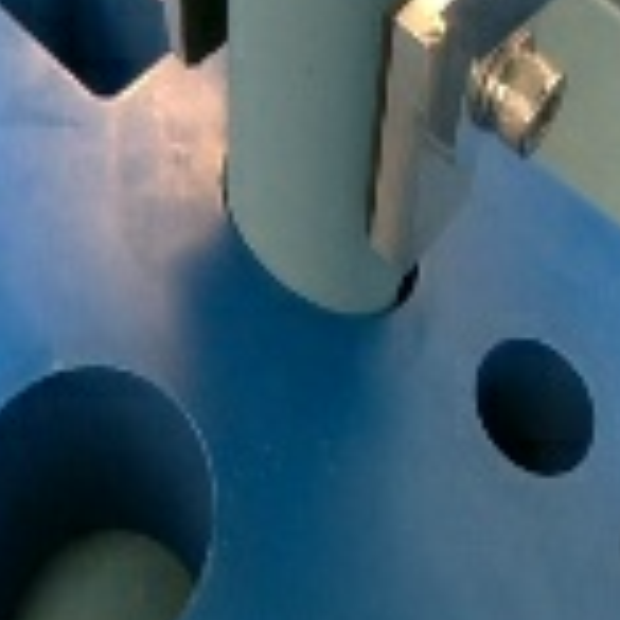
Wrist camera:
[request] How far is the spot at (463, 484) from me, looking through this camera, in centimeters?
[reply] roughly 14.6 centimeters
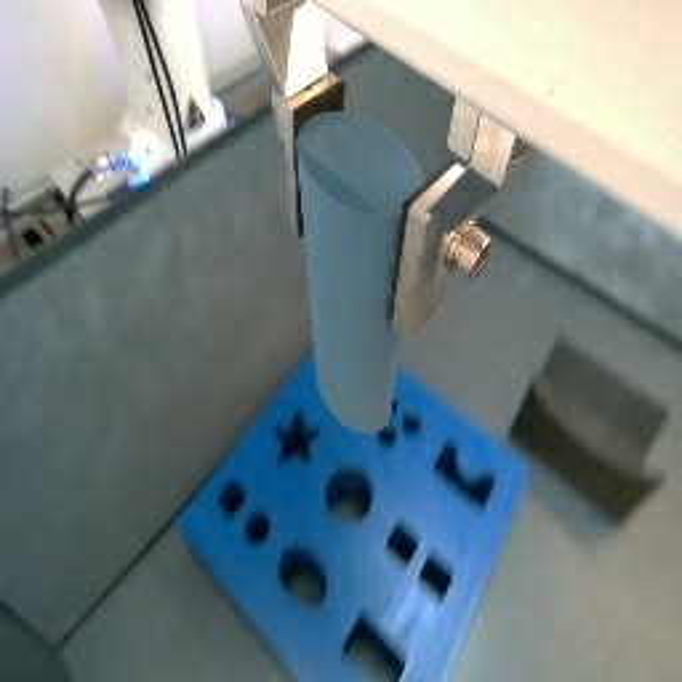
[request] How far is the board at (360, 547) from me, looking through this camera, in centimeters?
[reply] roughly 34.9 centimeters
